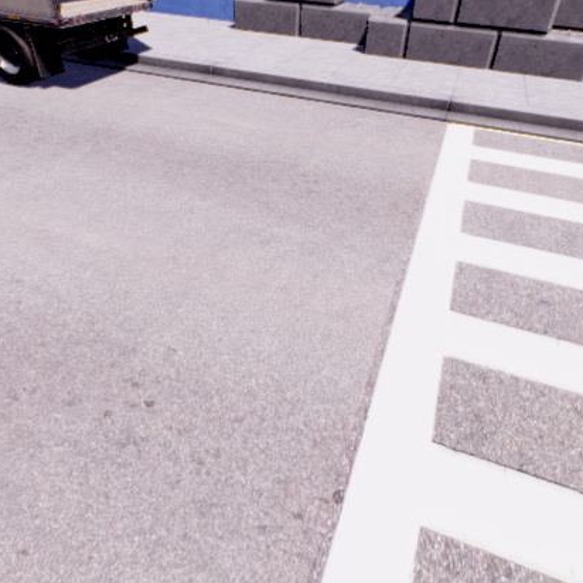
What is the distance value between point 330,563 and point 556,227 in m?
4.62

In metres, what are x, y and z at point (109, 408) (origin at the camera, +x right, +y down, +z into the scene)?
(-1.28, 0.80, 3.32)

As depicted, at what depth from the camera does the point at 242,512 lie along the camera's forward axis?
283 cm

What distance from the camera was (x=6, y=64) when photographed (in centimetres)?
840

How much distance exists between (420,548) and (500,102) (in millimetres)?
7923

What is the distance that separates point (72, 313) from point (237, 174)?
9.76ft

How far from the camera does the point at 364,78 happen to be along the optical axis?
900 cm

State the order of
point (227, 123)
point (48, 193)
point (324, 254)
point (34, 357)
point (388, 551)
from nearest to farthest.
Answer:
1. point (388, 551)
2. point (34, 357)
3. point (324, 254)
4. point (48, 193)
5. point (227, 123)

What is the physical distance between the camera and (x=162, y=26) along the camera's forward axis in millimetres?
12313

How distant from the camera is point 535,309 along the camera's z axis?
4240mm

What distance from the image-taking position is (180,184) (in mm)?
5818

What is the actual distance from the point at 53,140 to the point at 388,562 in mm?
6925

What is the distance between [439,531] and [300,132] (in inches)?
242

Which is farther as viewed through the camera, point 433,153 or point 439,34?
point 439,34

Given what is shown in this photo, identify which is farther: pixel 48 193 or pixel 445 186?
pixel 445 186

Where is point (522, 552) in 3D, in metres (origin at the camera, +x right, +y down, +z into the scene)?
(1.31, 1.46, 2.71)

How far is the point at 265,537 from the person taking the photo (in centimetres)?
273

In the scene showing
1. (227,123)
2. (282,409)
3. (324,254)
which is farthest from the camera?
(227,123)

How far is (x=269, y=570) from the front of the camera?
2.61 m

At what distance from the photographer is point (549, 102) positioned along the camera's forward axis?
822 centimetres

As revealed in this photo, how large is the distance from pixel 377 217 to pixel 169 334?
9.35 feet

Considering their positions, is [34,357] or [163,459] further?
[34,357]

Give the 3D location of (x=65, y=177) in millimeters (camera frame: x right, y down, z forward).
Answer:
(-2953, -1518, 5851)
